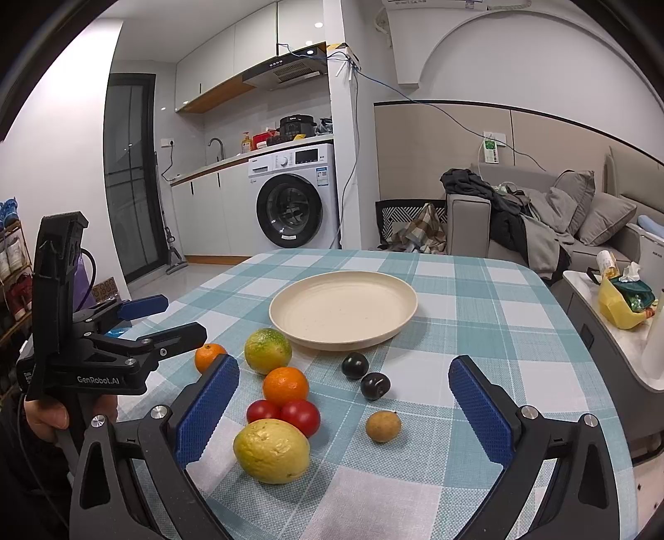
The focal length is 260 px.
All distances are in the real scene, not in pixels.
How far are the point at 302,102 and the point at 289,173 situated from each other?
0.929 metres

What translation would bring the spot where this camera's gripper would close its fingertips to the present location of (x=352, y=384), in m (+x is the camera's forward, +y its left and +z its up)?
(0.105, -0.007, -0.057)

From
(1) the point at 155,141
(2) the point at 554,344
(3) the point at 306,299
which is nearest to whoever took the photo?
(2) the point at 554,344

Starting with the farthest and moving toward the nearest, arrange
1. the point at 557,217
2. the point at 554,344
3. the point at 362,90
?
the point at 362,90, the point at 557,217, the point at 554,344

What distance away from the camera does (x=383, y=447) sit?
6.50 inches

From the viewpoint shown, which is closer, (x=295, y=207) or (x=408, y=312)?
(x=408, y=312)

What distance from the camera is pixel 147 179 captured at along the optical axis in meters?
1.803

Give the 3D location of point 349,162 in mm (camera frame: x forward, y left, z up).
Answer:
(1411, -33, 754)

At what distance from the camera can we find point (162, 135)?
5.722ft

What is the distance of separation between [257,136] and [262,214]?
870mm

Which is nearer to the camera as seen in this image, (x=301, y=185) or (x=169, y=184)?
(x=301, y=185)

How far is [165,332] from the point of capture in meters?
0.136

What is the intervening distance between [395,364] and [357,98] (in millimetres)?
1688

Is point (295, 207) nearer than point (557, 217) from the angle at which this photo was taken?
No

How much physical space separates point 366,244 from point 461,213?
0.768 metres

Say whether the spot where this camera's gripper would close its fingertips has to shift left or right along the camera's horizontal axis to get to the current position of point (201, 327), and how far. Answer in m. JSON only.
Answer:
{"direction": "left", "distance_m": 0.101}

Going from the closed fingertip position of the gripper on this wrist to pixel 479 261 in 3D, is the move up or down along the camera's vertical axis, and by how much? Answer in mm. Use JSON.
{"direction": "up", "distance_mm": 94}

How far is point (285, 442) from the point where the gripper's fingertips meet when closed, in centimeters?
6.9

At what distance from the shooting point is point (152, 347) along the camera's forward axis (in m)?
0.125

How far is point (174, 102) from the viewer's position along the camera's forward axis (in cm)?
171.2

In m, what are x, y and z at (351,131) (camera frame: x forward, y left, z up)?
(1.321, -0.048, 0.933)

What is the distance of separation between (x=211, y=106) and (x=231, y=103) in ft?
0.855

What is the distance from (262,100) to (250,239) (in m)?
1.415

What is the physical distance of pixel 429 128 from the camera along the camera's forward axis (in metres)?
1.599

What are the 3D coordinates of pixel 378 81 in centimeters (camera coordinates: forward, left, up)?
(143.9, -26.3, 154.7)

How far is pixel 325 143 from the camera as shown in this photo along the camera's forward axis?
1395 millimetres

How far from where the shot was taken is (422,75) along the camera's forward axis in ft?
4.683
